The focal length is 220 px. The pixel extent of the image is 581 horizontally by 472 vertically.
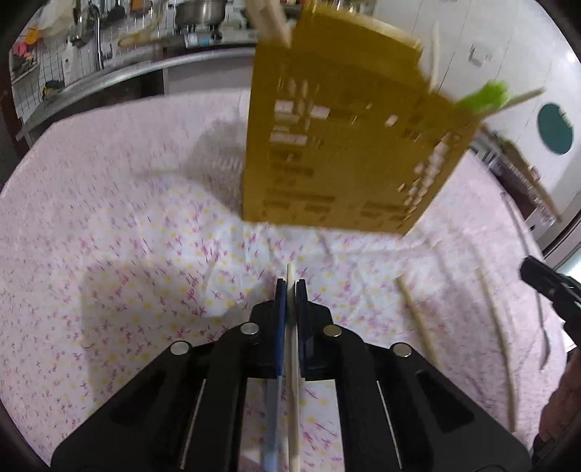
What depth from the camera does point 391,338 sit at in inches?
5.15

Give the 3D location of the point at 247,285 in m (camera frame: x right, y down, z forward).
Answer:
(-0.027, 0.034, 0.138)

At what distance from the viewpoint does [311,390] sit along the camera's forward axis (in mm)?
105

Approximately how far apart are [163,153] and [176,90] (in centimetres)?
74.7

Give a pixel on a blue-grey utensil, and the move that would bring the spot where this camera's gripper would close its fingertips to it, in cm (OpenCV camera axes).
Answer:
(271, 418), offset (-1.0, 6.8, -3.9)

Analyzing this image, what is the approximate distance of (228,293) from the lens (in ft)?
0.435

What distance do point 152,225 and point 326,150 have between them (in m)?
0.135

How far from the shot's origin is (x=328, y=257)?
162 millimetres

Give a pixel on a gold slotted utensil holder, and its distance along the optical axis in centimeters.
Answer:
(344, 145), 12.0 centimeters

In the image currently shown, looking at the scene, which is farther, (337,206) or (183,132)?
(183,132)

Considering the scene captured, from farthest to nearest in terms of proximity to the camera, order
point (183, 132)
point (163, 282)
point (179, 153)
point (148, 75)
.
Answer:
1. point (148, 75)
2. point (183, 132)
3. point (179, 153)
4. point (163, 282)

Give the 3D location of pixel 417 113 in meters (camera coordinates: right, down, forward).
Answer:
(0.072, -0.068, 0.100)

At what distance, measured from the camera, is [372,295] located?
149mm

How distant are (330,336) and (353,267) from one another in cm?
9.2

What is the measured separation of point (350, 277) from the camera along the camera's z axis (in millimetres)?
155

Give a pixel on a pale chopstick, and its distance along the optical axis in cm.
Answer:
(293,399), 10.0 cm

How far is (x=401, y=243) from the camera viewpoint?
185 millimetres

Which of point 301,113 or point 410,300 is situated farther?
point 410,300

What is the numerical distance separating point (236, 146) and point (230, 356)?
8.25 inches

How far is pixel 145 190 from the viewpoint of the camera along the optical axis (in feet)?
0.544
